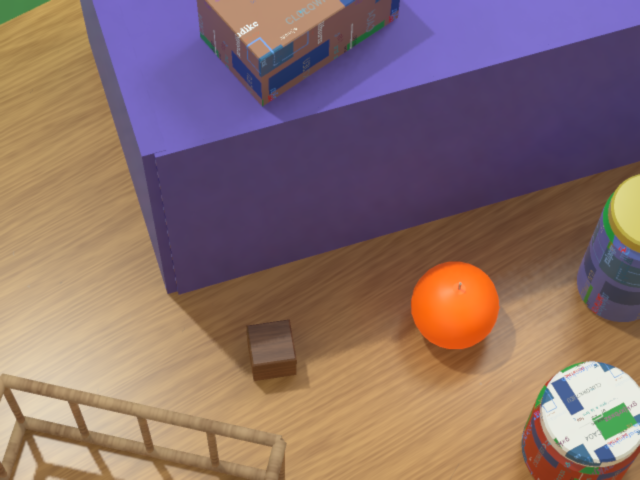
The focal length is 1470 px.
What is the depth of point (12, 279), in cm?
125.6
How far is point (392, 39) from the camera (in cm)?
108.7
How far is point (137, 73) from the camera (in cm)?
106.9
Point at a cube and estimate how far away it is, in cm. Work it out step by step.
Location: (271, 350)
Opposite edges: (267, 323), (276, 377)
Size in pixels = sqrt((276 - 267)^2 + (377 - 323)^2) = 55 px
Actual size: about 4.7 cm
Distance from the camera = focal length * actual size / size in pixels = 1470 * 4.7 / 55 = 125.6 cm
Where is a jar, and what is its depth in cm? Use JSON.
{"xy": [583, 425], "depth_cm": 110.8}
